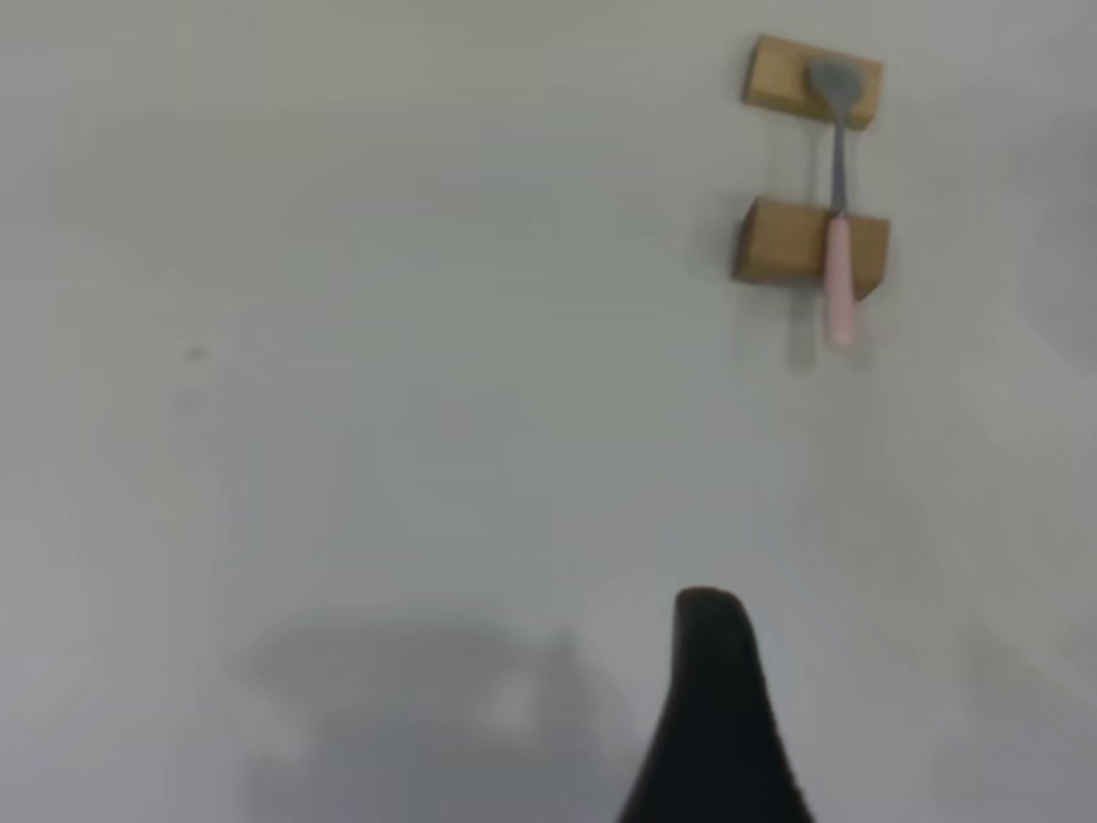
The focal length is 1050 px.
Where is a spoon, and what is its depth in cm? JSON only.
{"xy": [840, 84], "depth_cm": 48.9}
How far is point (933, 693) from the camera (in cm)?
45.1
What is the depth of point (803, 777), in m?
0.441
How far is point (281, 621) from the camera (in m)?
0.438
